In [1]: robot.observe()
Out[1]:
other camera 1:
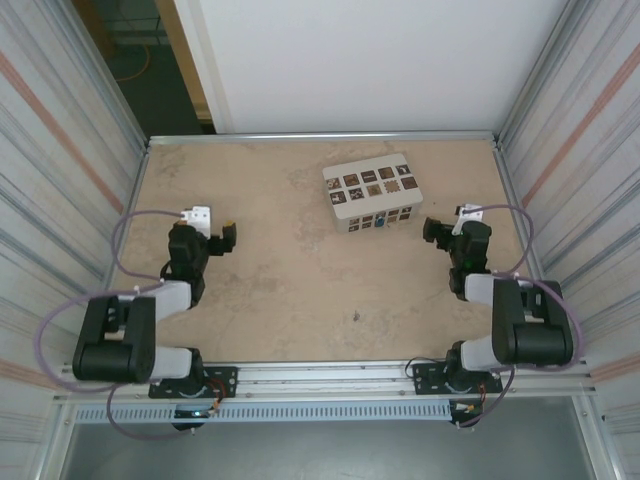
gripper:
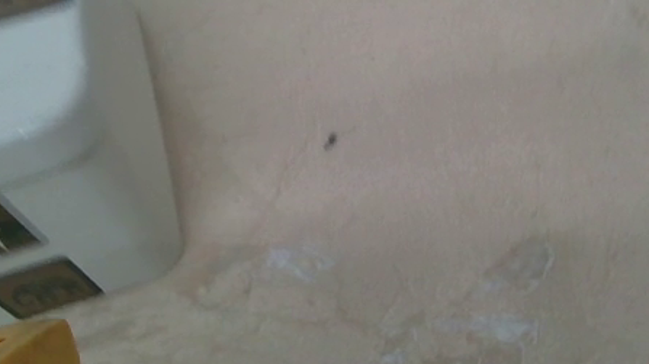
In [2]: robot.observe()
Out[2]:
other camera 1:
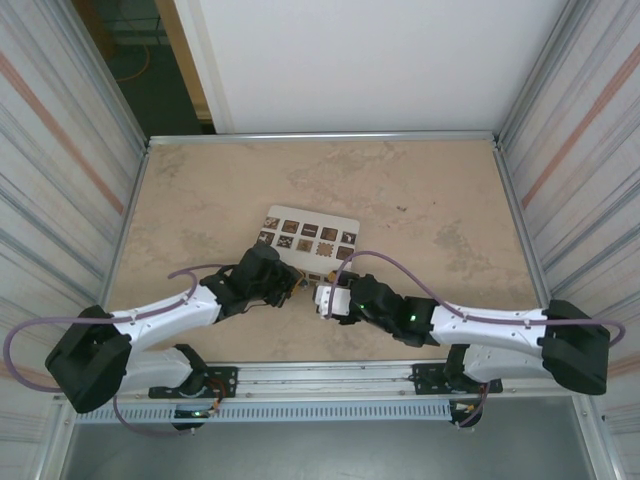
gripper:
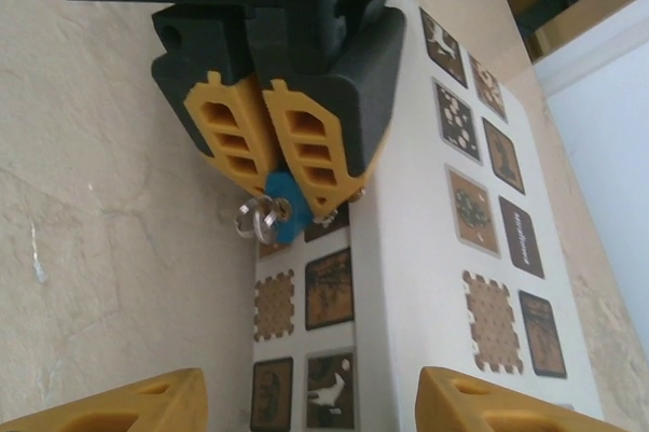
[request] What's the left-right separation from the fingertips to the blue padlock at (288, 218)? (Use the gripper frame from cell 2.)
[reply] Best guess: 9 millimetres left.
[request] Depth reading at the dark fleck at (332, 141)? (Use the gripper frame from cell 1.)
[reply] 232 millimetres or so.
